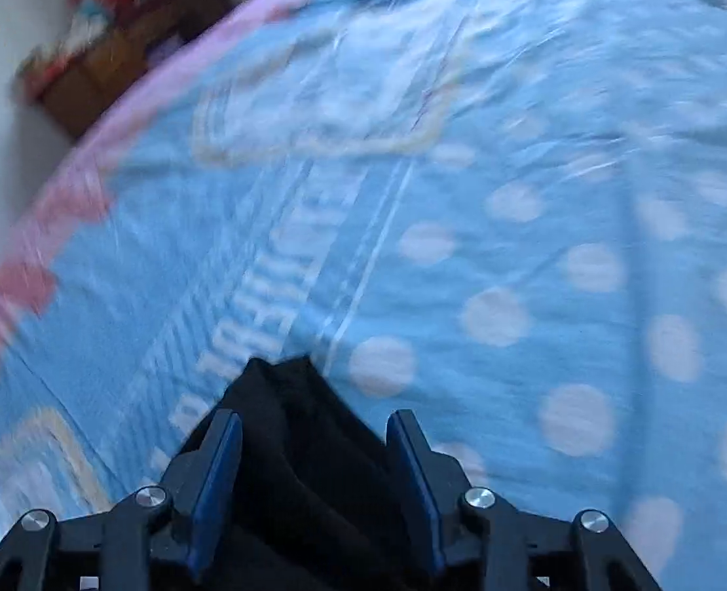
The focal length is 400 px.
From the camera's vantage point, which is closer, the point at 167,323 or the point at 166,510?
the point at 166,510

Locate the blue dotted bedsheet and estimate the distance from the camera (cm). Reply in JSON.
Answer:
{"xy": [601, 230], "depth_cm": 18.0}

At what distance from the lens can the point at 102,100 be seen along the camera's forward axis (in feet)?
4.562

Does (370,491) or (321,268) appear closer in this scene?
(370,491)

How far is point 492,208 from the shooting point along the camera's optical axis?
21.3 cm

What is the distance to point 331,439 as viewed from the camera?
153mm

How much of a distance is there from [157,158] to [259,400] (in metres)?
0.358

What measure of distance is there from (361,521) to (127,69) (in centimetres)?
205.6

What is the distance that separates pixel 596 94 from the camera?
0.757 feet

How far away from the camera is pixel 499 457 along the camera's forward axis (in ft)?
0.466

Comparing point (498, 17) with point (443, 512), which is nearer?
point (443, 512)

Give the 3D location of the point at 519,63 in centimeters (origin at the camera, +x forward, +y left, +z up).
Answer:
(28.1, -13.8, 19.5)

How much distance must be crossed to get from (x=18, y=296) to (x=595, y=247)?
563 millimetres

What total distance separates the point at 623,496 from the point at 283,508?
13.0cm

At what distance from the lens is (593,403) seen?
0.456ft

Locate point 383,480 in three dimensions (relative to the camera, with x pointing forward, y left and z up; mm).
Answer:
(144, -9, -71)

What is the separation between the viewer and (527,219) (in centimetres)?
20.1

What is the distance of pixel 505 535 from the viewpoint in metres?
0.063
